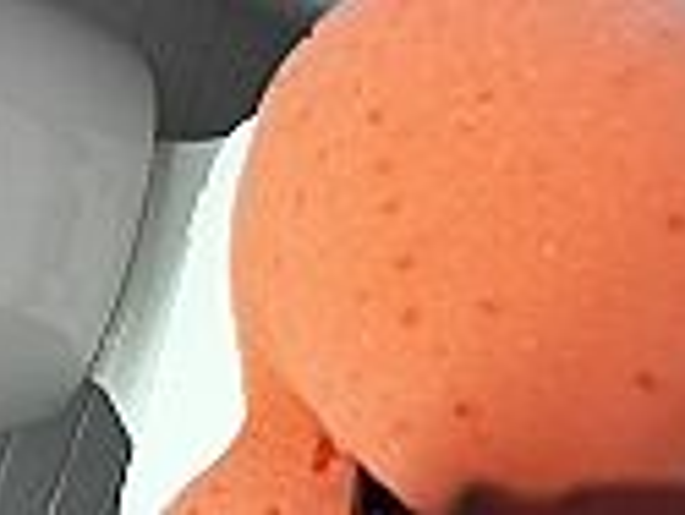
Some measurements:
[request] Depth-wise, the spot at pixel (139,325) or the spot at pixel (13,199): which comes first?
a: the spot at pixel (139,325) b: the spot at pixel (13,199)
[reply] b: the spot at pixel (13,199)
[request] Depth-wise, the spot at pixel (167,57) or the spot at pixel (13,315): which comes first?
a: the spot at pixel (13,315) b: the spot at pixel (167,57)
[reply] a: the spot at pixel (13,315)
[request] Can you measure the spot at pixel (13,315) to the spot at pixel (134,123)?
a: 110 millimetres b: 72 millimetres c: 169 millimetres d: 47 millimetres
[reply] c: 169 millimetres
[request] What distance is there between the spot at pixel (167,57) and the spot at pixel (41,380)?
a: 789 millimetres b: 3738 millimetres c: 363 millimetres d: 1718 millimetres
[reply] c: 363 millimetres
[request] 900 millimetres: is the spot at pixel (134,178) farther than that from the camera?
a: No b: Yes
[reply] a: No
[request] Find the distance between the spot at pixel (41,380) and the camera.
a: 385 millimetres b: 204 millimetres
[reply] a: 385 millimetres
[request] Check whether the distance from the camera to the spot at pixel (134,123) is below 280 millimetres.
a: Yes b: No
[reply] b: No
